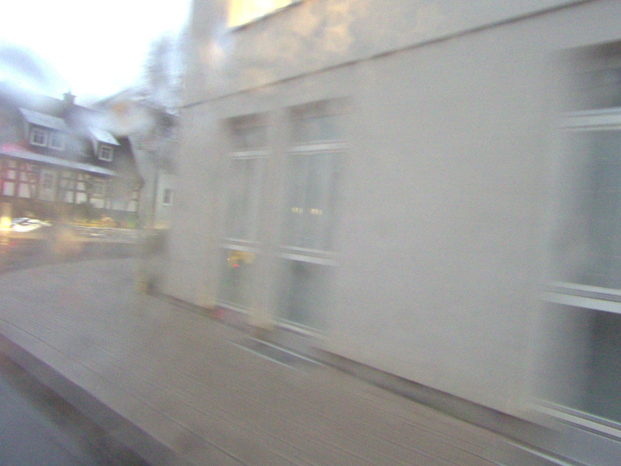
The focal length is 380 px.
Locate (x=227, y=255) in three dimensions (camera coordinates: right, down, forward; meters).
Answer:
(-1.22, 0.32, 5.76)

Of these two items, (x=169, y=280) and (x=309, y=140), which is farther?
(x=169, y=280)

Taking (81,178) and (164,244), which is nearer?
(164,244)

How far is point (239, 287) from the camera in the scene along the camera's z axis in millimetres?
5859

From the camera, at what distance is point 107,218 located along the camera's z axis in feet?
107

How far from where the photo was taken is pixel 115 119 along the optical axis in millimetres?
6546

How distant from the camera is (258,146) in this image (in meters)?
5.42

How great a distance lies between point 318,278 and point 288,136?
1.76m

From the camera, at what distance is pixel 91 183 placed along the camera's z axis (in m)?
28.5

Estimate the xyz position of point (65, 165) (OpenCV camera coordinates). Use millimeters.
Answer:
(-16398, -4350, 26992)

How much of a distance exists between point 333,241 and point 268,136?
1705mm

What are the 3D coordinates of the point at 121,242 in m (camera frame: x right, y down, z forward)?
(-8.41, 0.42, 17.69)

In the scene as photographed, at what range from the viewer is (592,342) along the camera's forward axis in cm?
286

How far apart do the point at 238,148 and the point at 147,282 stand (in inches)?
123

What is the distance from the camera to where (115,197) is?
2988 cm

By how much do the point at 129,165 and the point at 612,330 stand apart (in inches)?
1328

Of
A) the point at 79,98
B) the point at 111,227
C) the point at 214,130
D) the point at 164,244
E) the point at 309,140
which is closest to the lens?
the point at 309,140

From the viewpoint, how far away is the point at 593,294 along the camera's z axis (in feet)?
8.85

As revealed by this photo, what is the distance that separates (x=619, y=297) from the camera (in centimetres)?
258

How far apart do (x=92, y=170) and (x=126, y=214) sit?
381 cm

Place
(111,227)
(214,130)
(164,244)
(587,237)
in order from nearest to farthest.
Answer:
(587,237) < (214,130) < (164,244) < (111,227)

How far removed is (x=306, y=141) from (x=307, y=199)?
689mm
